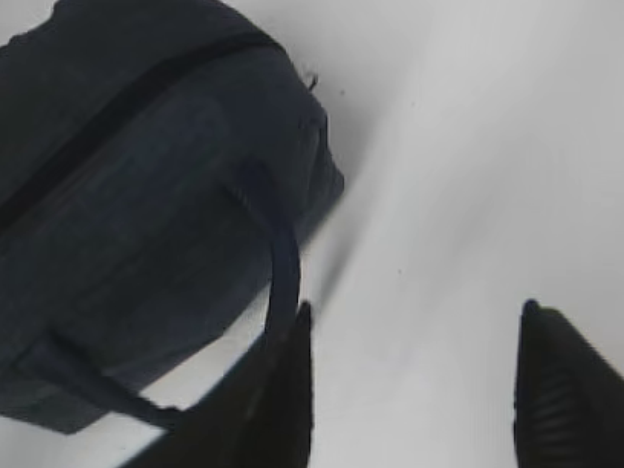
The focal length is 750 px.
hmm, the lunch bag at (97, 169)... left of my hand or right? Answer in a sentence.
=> With respect to the fingers, the lunch bag at (97, 169) is located on the left.
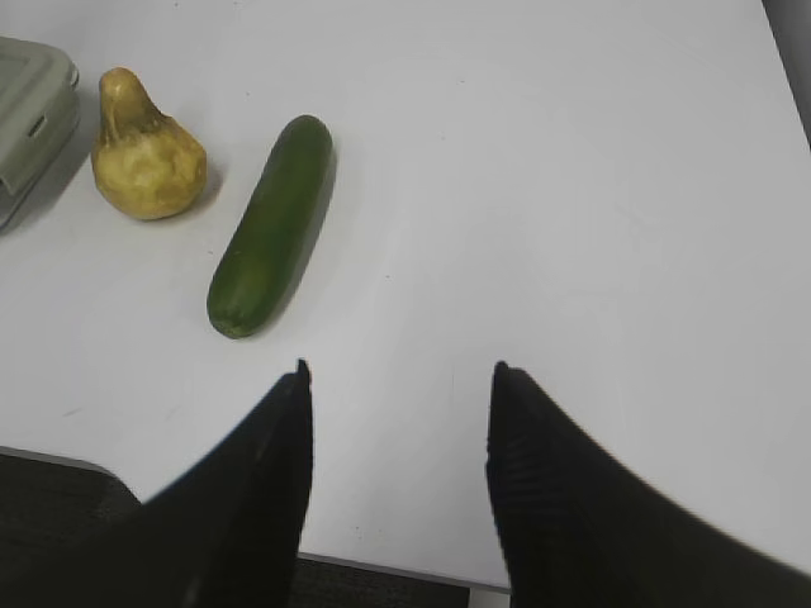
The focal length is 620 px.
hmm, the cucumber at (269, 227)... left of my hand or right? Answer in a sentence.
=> With respect to the fingers, the cucumber at (269, 227) is located on the left.
